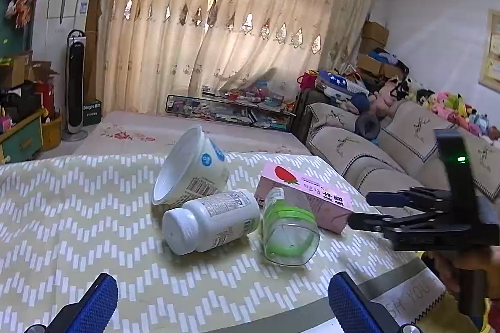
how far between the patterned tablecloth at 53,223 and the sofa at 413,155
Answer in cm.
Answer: about 213.6 centimeters
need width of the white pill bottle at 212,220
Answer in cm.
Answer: about 4.3 centimeters
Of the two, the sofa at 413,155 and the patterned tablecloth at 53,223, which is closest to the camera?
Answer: the patterned tablecloth
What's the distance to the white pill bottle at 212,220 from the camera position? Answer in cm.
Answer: about 21.0 centimeters
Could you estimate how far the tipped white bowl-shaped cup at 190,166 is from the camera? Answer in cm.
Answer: about 22.7 centimeters
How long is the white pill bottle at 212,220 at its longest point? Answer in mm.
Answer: about 88 millimeters
